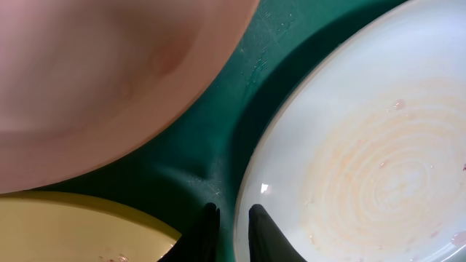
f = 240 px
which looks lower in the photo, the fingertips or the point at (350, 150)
the fingertips
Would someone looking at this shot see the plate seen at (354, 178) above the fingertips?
yes
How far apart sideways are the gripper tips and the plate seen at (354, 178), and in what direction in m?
0.064 m right
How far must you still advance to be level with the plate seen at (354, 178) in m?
0.030 m
